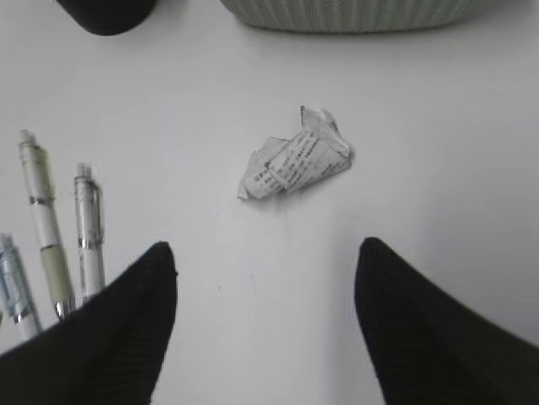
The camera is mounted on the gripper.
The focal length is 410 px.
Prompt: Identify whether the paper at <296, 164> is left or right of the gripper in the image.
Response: right

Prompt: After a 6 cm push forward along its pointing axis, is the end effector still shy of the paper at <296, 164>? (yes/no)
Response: Yes

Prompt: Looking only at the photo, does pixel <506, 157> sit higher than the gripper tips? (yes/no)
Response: Yes

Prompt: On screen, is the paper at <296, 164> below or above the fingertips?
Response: Above

